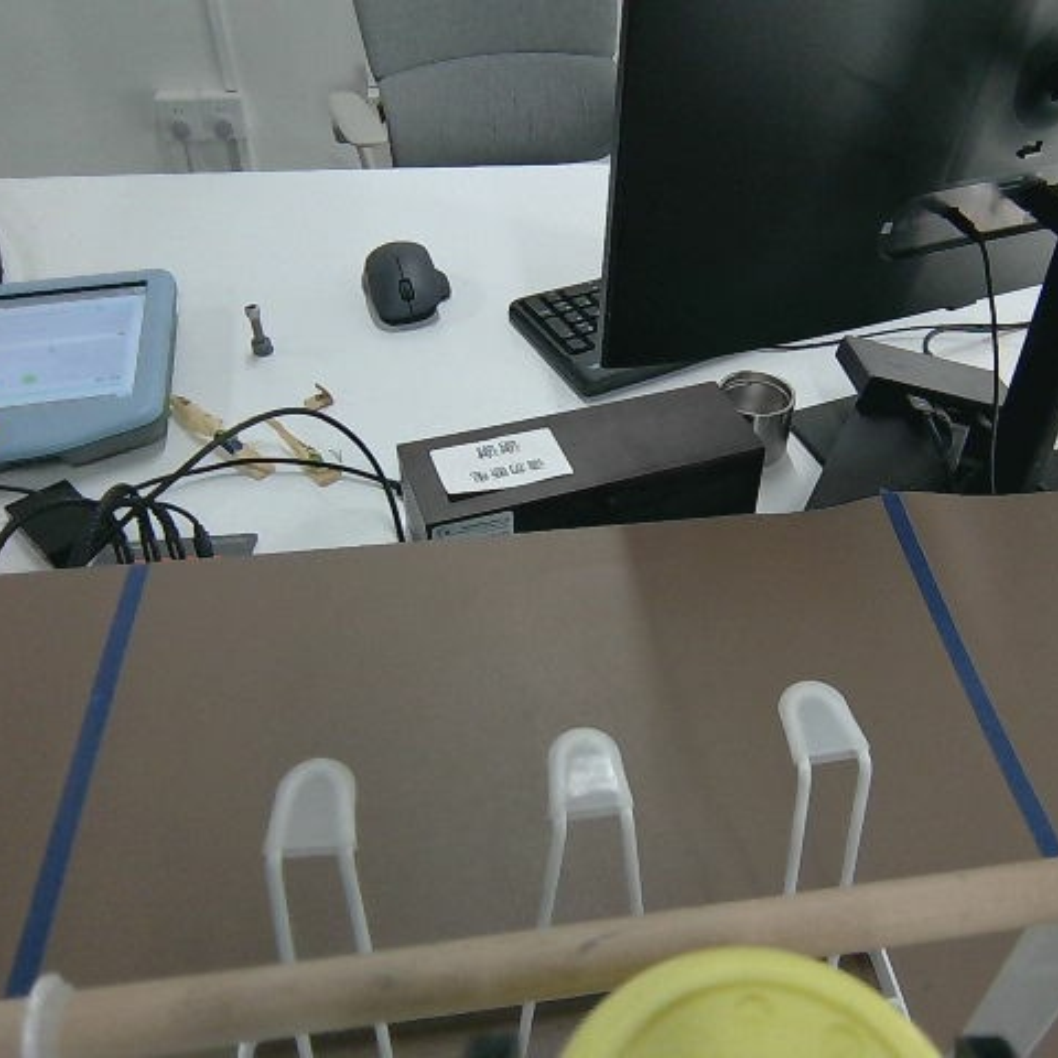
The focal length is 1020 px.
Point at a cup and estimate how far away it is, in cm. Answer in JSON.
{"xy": [761, 397], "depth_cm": 75.0}
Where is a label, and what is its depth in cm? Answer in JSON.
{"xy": [510, 461], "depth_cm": 64.6}
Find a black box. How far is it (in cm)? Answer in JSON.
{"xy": [673, 452], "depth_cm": 66.1}
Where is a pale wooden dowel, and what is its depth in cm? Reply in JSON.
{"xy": [173, 1015], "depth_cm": 19.2}
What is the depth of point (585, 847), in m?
0.415
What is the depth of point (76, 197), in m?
1.008
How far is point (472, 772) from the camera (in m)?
0.438
